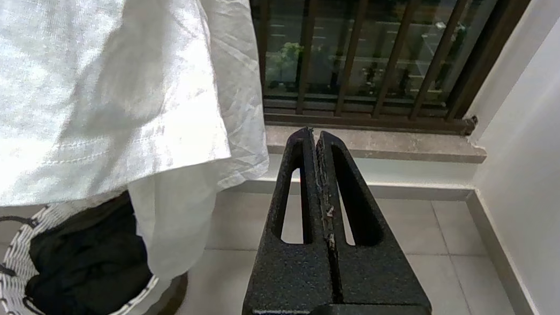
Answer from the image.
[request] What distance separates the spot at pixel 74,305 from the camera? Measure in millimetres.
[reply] 745 mm
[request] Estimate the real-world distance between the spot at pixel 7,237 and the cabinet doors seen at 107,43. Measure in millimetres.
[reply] I can't spot any cabinet doors.
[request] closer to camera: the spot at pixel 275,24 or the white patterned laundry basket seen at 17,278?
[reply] The white patterned laundry basket seen at 17,278
